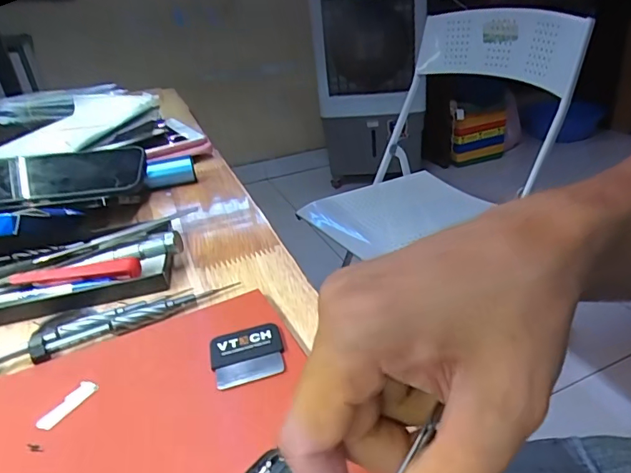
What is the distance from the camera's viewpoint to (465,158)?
2144 mm

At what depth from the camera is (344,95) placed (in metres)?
1.764

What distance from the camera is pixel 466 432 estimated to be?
0.434 ft

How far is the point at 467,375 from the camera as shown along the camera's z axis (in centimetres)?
13.7

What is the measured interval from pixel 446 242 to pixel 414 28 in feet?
5.356

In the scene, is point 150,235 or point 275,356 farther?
point 150,235

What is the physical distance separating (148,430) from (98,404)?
3.6 centimetres

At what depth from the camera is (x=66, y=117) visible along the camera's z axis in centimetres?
73.1

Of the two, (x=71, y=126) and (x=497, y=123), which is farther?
(x=497, y=123)

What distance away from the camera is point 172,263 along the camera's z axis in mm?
377

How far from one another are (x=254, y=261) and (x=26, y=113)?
23.32 inches

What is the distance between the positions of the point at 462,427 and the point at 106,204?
377 millimetres

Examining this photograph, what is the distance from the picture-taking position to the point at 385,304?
5.61 inches

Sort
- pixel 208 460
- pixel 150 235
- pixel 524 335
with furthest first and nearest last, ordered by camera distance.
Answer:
1. pixel 150 235
2. pixel 208 460
3. pixel 524 335

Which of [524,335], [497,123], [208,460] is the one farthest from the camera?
[497,123]

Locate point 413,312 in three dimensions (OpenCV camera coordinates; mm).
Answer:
(30, 23, 141)

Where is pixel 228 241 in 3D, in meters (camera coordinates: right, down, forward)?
(-0.072, 0.005, 0.403)

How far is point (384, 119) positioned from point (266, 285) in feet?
5.220

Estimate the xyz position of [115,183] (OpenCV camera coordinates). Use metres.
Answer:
(-0.192, -0.052, 0.471)

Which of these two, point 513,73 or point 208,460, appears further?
point 513,73

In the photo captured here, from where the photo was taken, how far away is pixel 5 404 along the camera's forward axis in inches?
10.19

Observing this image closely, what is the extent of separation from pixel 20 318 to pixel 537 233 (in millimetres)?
329

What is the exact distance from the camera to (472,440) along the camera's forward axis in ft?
0.429
